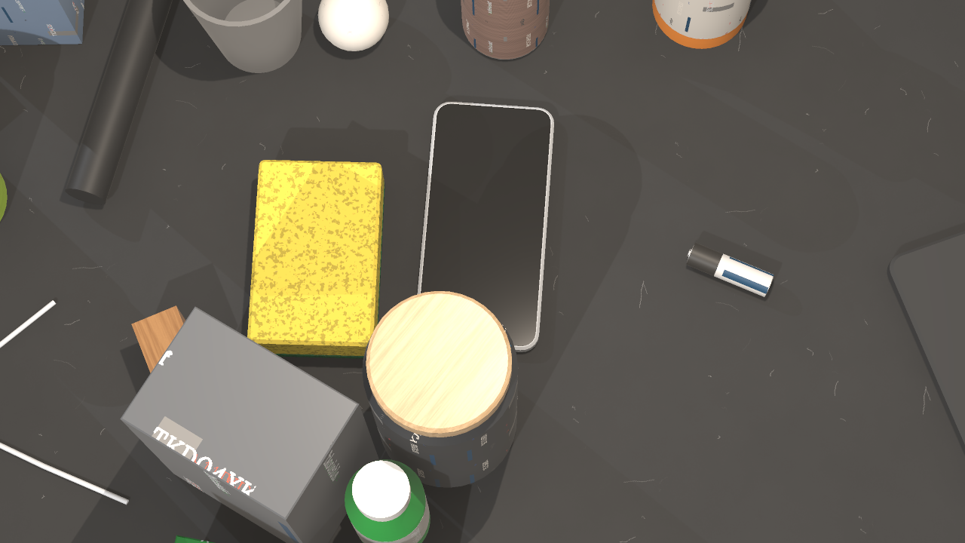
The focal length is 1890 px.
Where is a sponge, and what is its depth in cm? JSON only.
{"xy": [317, 258], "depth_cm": 108.5}
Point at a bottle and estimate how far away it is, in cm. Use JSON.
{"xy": [387, 504], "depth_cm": 97.4}
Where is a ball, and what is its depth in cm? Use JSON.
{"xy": [353, 23], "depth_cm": 112.0}
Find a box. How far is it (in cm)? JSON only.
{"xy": [252, 431], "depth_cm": 93.2}
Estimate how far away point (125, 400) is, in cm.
109.7
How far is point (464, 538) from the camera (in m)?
1.073
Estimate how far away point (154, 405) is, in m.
0.936
